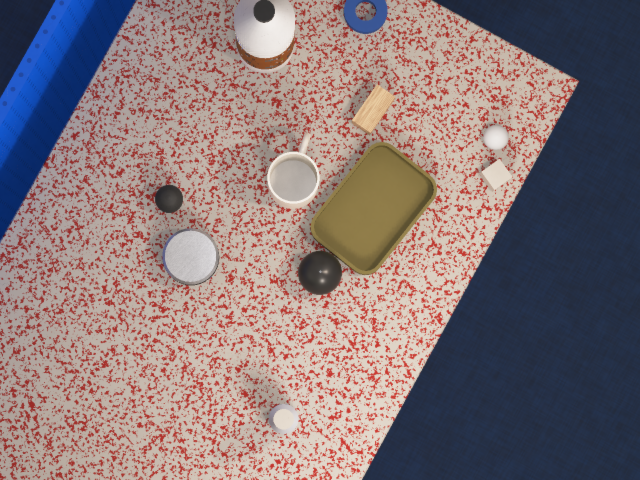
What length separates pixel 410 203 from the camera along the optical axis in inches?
136.31

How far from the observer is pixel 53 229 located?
345.2cm

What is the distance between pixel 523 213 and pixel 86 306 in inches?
43.86

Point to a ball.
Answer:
(496, 137)

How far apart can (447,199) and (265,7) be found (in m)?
0.48

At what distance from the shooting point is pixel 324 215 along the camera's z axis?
3.46m

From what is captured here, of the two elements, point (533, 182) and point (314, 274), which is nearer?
point (314, 274)

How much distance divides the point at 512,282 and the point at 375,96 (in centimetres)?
91.4

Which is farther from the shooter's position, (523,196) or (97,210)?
(523,196)

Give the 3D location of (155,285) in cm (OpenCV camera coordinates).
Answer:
(-24.9, 6.9, 345.0)

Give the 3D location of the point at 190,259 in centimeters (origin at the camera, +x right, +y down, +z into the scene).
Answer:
(-19.4, 2.9, 341.8)

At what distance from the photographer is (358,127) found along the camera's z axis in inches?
136.52

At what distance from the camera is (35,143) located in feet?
12.13

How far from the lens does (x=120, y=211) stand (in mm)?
3456

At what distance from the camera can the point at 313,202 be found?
346.3cm

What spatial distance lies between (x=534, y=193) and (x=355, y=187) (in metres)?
0.88

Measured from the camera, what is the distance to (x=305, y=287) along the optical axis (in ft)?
11.18
